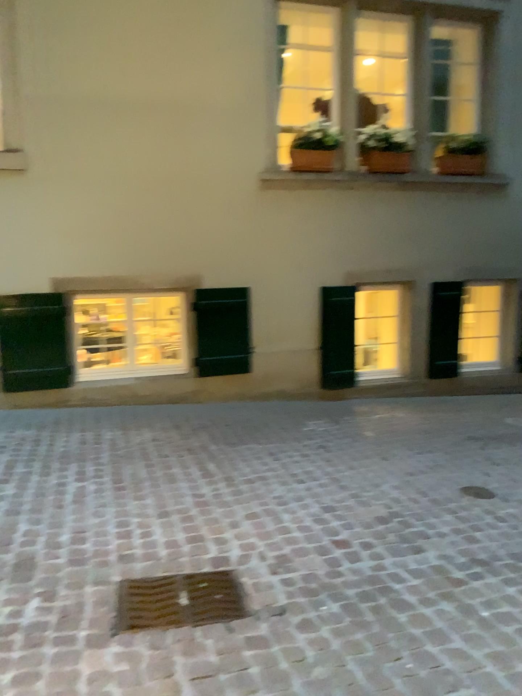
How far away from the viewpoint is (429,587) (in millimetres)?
2350

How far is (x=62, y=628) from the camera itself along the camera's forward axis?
6.70 feet

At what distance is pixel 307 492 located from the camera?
10.9 ft

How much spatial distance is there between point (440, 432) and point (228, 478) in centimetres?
195

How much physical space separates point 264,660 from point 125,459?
209 cm

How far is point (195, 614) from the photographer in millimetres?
2158

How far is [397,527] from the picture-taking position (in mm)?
2906

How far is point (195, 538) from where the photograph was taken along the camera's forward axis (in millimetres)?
2766

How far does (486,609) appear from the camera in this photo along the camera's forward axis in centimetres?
220

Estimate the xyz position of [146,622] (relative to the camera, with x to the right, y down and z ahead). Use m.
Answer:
(-0.41, 1.03, 2.10)

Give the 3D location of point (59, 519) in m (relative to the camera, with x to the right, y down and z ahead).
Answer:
(-1.01, 0.90, 2.89)

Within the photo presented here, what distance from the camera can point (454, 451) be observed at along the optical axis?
163 inches

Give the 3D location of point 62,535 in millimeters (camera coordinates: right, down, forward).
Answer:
(-936, 927, 2730)

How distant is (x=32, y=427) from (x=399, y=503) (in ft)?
9.11

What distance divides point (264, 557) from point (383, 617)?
25.2 inches

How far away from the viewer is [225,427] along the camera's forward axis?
180 inches
